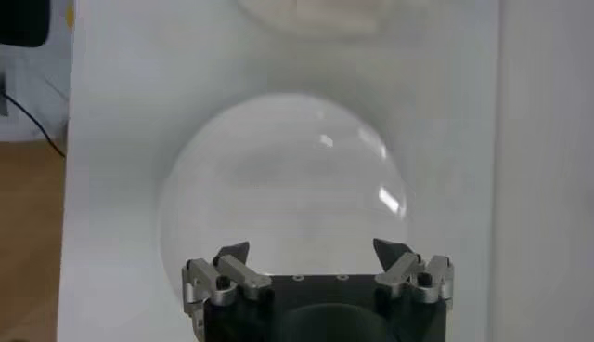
Any idea how far the spot at (x=456, y=72) is from the spot at (x=407, y=107)? (in meters) -> About 0.103 m, straight-line.
i need the depth for the spot at (x=213, y=247)
(in meters) -> It's 0.357 m away.
Does the spot at (x=159, y=294) lie beyond 0.6 m of the camera? (yes/no) -> No
If you stretched a string from the spot at (x=213, y=247) straight to the spot at (x=159, y=294), how long would it be? (in meters) -> It comes to 0.079 m.
Tell me the depth offset from the spot at (x=112, y=199) to the spot at (x=407, y=107). (in meters) -> 0.105 m, approximately.
Which of the spot at (x=456, y=72) or the spot at (x=313, y=62) is the shorter distance from the camera? -> Should be the spot at (x=313, y=62).
Looking at this photo, what's the depth of the spot at (x=32, y=302)? (in meters) -> Roughly 0.913 m from the viewpoint.
